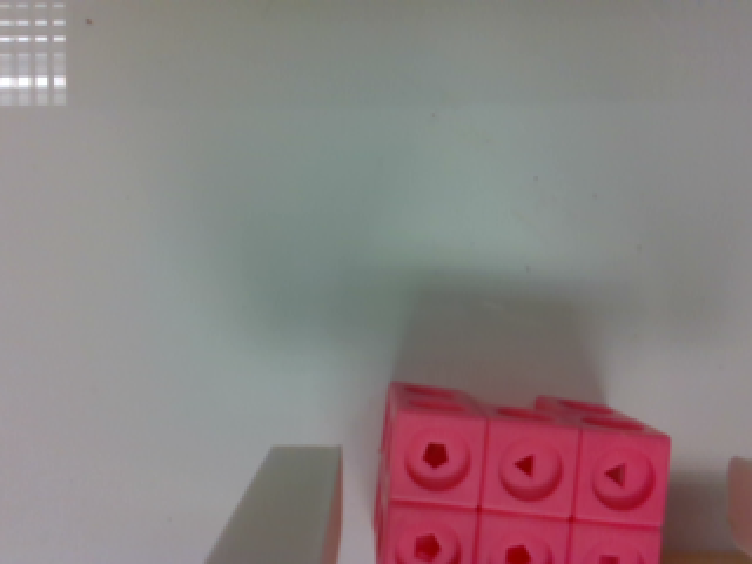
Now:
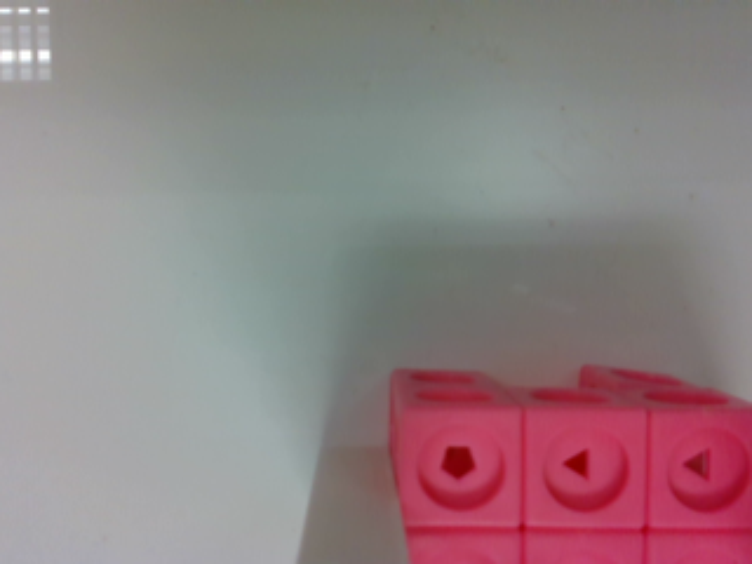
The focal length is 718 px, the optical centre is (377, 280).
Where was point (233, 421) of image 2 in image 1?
[260, 426]
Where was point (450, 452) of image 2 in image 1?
[430, 447]
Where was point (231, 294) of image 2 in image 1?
[261, 324]
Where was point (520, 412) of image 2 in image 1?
[485, 422]
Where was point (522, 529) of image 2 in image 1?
[479, 510]
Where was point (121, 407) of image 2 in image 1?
[171, 413]
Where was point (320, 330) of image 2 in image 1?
[331, 353]
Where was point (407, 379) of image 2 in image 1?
[402, 390]
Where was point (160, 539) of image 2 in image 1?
[200, 520]
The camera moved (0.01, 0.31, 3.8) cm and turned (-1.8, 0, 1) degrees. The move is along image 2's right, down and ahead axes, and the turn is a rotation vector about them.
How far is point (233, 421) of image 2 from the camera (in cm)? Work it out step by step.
Match in image 1: (260, 426)
Lens distortion: small
Corrected for the turn = (260, 426) rotated by (1.8, 0, -1) degrees = (263, 405)
Disparity in x = 263 − 233 = 30 px
Pixels from centre = 263 − 377 = -114 px
Depth = (focal length × move right − pixels from centre × move ahead) / disparity = (718 × 0.01 − (-114) × 3.8) / 30 = (7.18 − (-433.2)) / 30 = 440.38 / 30 = 14.7 cm
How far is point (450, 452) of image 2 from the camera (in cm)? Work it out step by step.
Match in image 1: (430, 447)
Lens distortion: small
Corrected for the turn = (430, 447) rotated by (1.8, 0, -1) degrees = (432, 422)
Disparity in y = 422 − 452 = -30 px
Pixels from centre = 422 − 280 = 142 px
Depth = (focal length × move down − pixels from centre × move ahead) / disparity = (718 × 0.31 − 142 × 3.8) / (-30) = (222.58 − 539.6) / (-30) = -317.02 / (-30) = 10.6 cm
